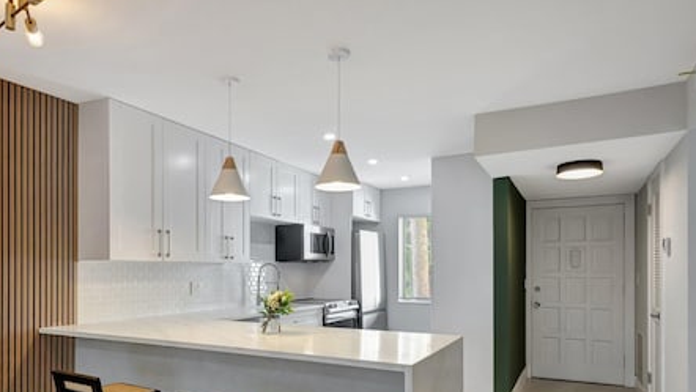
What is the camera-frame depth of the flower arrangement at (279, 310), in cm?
297.3
